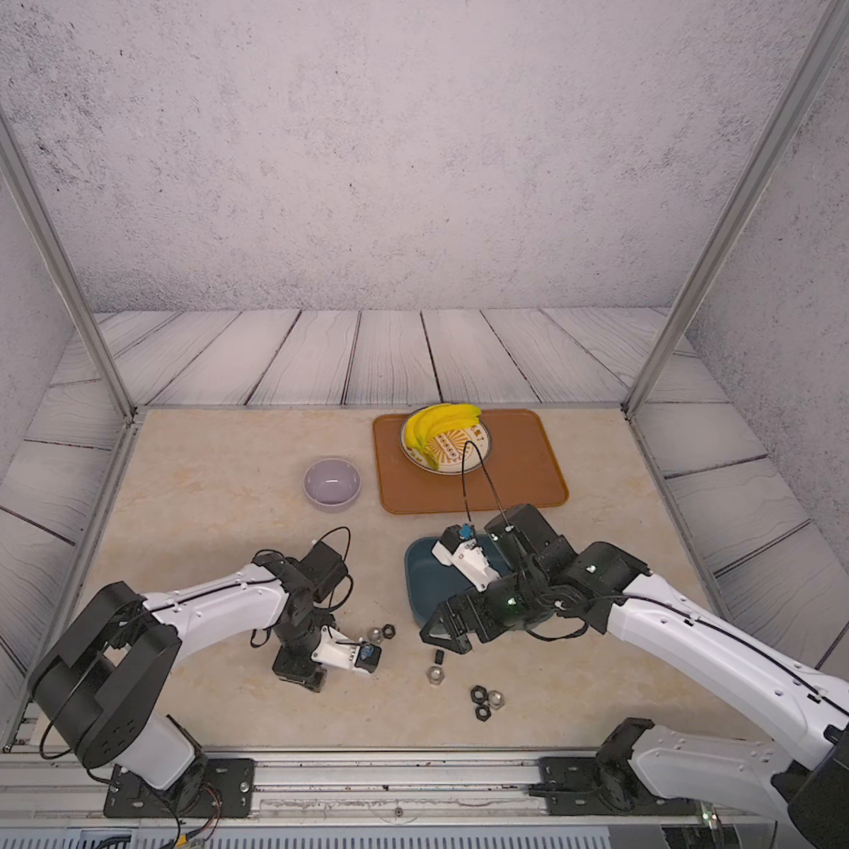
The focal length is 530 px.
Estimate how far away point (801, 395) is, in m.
0.805
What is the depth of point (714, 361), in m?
0.994
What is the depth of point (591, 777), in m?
0.749
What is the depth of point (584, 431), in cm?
119.3
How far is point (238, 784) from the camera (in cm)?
74.7
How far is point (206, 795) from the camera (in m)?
0.737
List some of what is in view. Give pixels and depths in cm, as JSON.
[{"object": "yellow banana bunch", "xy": [422, 424], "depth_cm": 111.7}, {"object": "brown rectangular mat", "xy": [523, 458], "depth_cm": 112.2}]
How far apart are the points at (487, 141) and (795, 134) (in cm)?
45.5
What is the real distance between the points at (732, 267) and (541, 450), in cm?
46.7
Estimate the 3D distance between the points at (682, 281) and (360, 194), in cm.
64.1
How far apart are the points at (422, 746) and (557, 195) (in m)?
0.911
